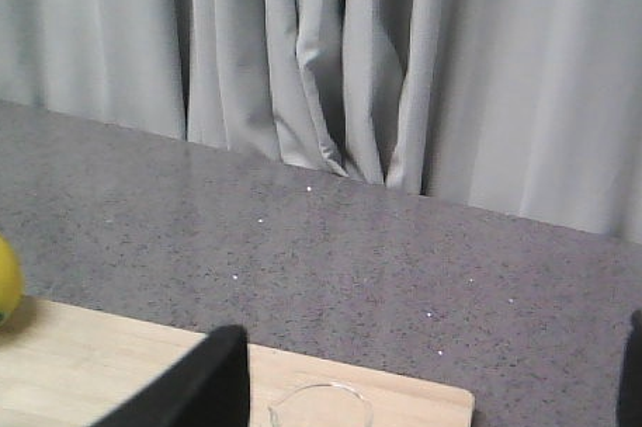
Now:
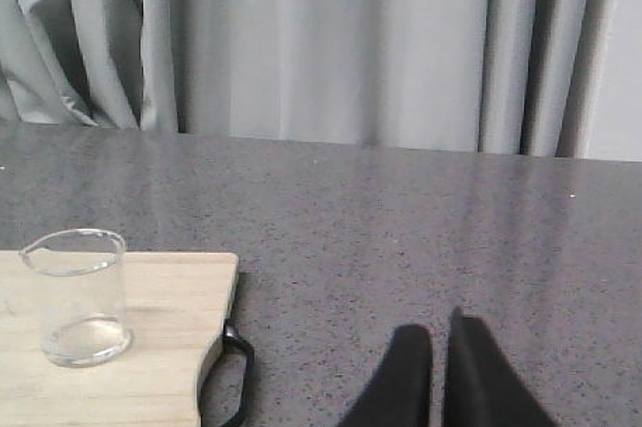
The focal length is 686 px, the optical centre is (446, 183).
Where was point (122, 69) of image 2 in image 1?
[379, 127]
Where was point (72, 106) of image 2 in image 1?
[328, 155]
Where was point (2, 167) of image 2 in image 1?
[260, 220]
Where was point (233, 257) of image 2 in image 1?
[471, 398]
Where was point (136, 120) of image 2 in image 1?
[383, 176]
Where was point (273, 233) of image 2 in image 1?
[508, 356]
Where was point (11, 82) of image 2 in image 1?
[279, 124]
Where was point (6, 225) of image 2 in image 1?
[257, 297]
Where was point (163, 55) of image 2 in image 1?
[419, 118]
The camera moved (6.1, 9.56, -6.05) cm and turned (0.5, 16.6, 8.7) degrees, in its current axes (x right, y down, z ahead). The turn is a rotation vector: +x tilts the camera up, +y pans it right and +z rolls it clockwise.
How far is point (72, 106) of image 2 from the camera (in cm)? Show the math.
Same point in image 1: (328, 155)
Lens distortion: small
Corrected for the turn = (328, 155) rotated by (-0.5, -16.6, -8.7) degrees = (104, 195)
Parallax in y = 195 - 106 = 89 px
Pixels from centre = 195 - 183 = 12 px
Depth = (focal length * move down - pixels from centre * move ahead) / parallax = (686 * 9.56 - 12 * (-6.05)) / 89 = (6558.16 - (-72.6)) / 89 = 6630.76 / 89 = 74.5 cm
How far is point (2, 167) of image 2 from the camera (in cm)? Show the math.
Same point in image 1: (260, 220)
Lens distortion: small
Corrected for the turn = (260, 220) rotated by (-0.5, -16.6, -8.7) degrees = (32, 279)
Parallax in y = 279 - 167 = 112 px
Pixels from centre = 279 - 183 = 96 px
Depth = (focal length * move down - pixels from centre * move ahead) / parallax = (686 * 9.56 - 96 * (-6.05)) / 112 = (6558.16 - (-580.8)) / 112 = 7138.96 / 112 = 63.7 cm
